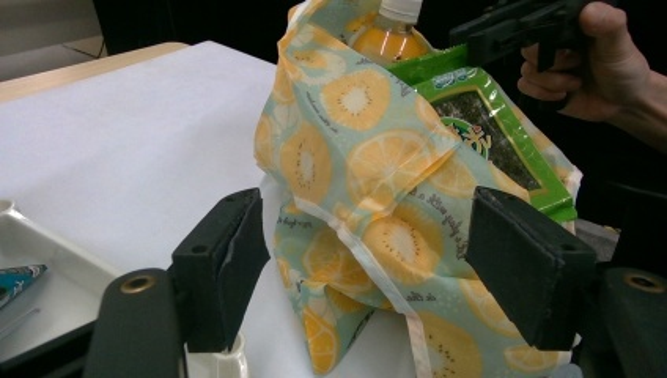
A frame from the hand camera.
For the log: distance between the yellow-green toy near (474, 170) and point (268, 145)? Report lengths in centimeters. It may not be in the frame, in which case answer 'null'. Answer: null
